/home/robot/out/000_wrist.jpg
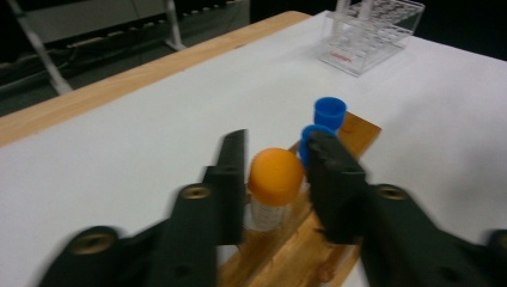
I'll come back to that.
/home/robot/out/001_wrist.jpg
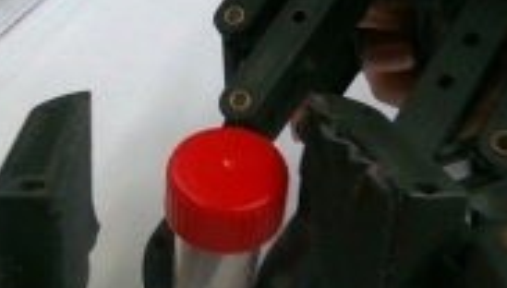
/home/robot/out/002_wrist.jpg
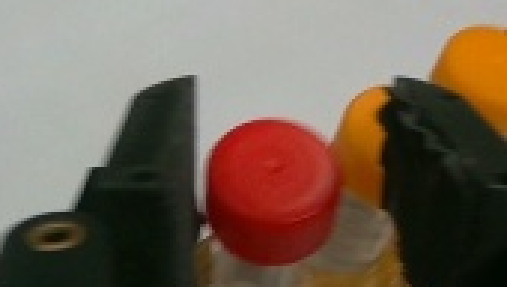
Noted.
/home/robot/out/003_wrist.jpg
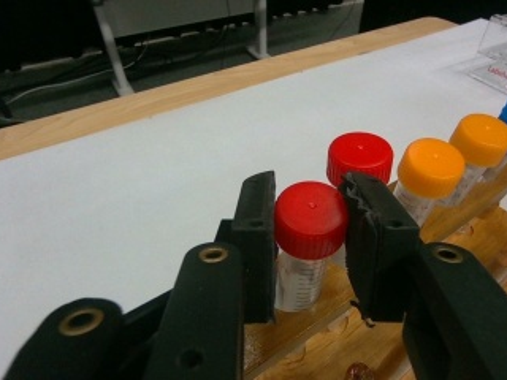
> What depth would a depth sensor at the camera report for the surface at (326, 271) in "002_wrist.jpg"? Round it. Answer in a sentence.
I'd estimate 14 centimetres.
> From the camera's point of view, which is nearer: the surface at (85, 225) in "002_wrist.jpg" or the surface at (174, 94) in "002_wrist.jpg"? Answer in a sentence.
The surface at (85, 225) in "002_wrist.jpg" is closer to the camera.
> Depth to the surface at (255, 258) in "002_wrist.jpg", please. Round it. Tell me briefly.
About 9 centimetres from the camera.
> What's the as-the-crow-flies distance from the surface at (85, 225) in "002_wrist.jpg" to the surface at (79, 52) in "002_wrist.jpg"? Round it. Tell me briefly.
roughly 25 centimetres
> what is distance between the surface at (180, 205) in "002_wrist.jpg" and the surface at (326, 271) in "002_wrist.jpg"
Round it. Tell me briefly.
Somewhere around 7 centimetres.
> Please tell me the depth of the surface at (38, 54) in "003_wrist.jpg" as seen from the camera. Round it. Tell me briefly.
Close to 184 centimetres.
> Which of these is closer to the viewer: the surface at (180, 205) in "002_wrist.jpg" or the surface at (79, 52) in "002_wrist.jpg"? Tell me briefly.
Closer: the surface at (180, 205) in "002_wrist.jpg"
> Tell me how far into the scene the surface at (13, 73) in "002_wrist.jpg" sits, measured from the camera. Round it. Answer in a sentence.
I'd say 29 centimetres.
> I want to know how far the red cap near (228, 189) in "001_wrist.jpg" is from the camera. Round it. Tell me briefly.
10 centimetres.
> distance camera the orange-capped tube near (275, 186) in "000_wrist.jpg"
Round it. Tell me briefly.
Somewhere near 9 centimetres.
